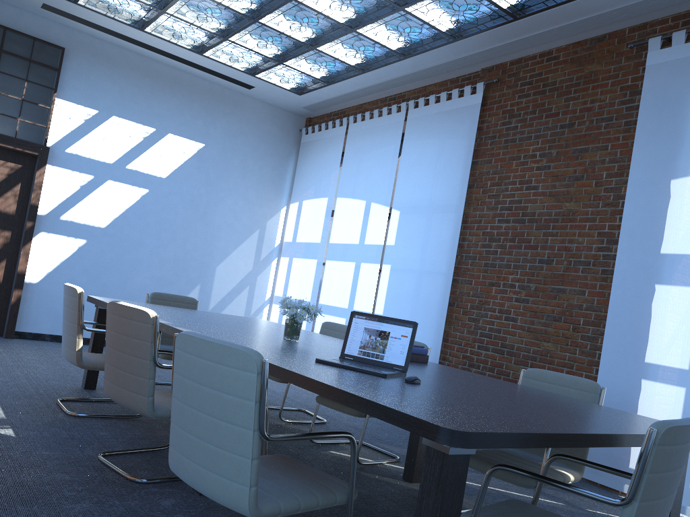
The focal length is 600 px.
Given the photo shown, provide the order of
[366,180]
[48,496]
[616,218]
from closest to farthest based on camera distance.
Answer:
1. [48,496]
2. [616,218]
3. [366,180]

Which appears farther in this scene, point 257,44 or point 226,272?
point 226,272

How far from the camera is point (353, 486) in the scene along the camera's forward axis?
2.33m

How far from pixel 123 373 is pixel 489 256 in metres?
4.09

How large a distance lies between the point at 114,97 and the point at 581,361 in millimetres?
6632

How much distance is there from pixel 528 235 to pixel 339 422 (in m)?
2.59

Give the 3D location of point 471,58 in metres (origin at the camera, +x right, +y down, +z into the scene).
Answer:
(1.38, -2.44, 6.51)

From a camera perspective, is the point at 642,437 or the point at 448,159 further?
the point at 448,159

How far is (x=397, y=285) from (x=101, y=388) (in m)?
3.48

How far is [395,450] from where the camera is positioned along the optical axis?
16.1 ft

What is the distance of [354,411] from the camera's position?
425 cm

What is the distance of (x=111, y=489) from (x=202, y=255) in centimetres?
609

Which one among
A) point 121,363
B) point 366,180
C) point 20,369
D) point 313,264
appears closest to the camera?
point 121,363

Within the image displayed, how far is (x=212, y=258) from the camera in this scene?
8.95 m

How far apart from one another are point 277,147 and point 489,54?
13.3 feet

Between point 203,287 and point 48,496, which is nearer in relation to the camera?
point 48,496

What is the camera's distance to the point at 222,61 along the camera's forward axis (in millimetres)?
7914

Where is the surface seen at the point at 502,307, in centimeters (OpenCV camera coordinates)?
(158, 25, 598)

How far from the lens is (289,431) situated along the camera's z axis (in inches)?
195

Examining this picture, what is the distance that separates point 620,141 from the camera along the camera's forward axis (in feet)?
17.2

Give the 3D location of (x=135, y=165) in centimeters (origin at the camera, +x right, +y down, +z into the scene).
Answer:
(-288, -161, 818)

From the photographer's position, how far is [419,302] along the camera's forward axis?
22.4 ft

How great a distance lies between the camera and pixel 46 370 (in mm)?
5769
